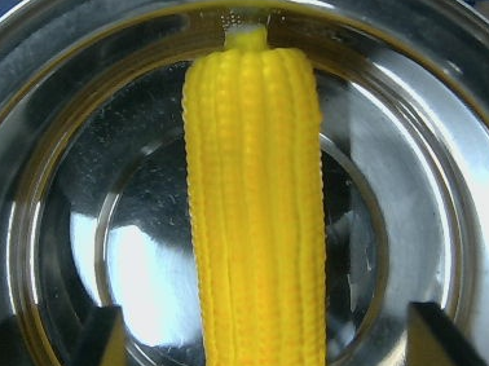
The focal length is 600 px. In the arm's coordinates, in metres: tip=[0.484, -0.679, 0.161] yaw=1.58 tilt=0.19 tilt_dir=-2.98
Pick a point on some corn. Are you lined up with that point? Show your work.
Corn: pixel (249, 101)
Spot straight below the gripper: (257, 281)
Gap right in the image ≈ -0.002 m
Gap up in the image ≈ 0.067 m
Image right, in the arm's axes = (cos(yaw), sin(yaw)) = (cos(1.58), sin(1.58)) = (-0.009, 1.000)
Image up, in the arm's axes = (-sin(yaw), cos(yaw)) = (-1.000, -0.009)
Move = gap right × image right + gap up × image up = -0.002 × (-0.009, 1.000) + 0.067 × (-1.000, -0.009) = (-0.067, -0.003) m
New position = tip + move = (0.484, -0.679) + (-0.067, -0.003) = (0.417, -0.682) m
Length of the move = √((-0.067)² + (-0.003)²) = 0.067 m
Lined up (within 0.02 m)? 0.067 ≥ 0.02, so no
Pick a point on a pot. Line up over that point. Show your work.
Pot: pixel (30, 208)
Spot straight below the gripper: (257, 281)
Gap right in the image ≈ -0.098 m
Gap up in the image ≈ 0.027 m
Image right, in the arm's axes = (cos(yaw), sin(yaw)) = (cos(1.58), sin(1.58)) = (-0.009, 1.000)
Image up, in the arm's axes = (-sin(yaw), cos(yaw)) = (-1.000, -0.009)
Move = gap right × image right + gap up × image up = -0.098 × (-0.009, 1.000) + 0.027 × (-1.000, -0.009) = (-0.026, -0.098) m
New position = tip + move = (0.484, -0.679) + (-0.026, -0.098) = (0.458, -0.777) m
Length of the move = √((-0.026)² + (-0.098)²) = 0.101 m
Already lined up (within 0.02 m)? 0.101 ≥ 0.02, so no
